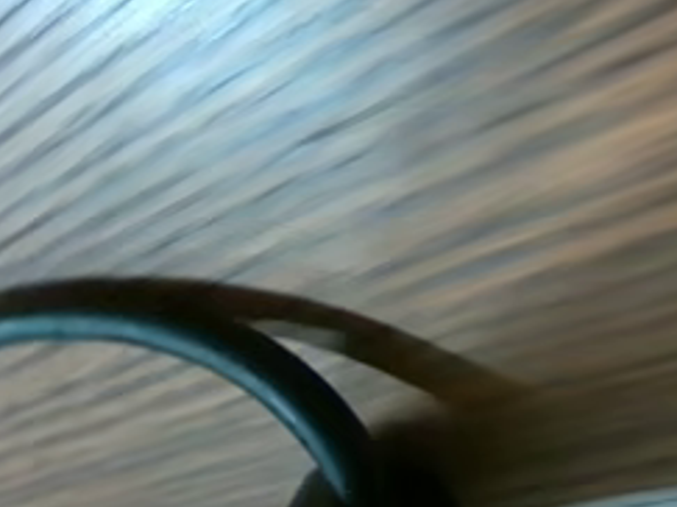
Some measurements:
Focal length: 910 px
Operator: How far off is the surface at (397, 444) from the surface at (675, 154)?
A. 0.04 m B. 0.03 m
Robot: A
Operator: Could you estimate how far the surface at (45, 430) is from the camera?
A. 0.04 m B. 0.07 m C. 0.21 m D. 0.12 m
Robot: D
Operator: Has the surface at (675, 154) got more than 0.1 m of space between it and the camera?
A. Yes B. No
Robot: B
